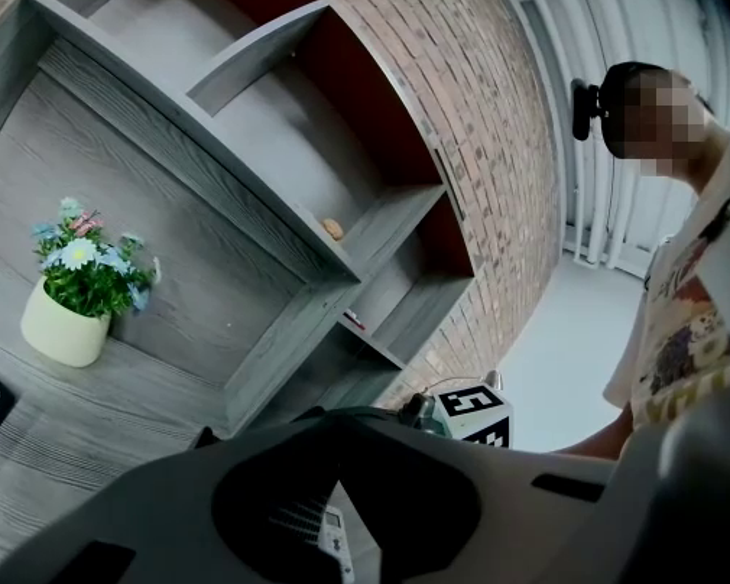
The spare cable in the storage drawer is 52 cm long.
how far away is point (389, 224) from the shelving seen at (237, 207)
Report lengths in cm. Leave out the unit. 23.5
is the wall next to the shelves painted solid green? no, it's brick
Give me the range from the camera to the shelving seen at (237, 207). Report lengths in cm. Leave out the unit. 27.7
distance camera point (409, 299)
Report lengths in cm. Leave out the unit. 56.8
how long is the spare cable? The spare cable is 52 cm long.
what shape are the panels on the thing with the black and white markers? flat with straight edges
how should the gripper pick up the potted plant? grip the pot gently, keep it upright
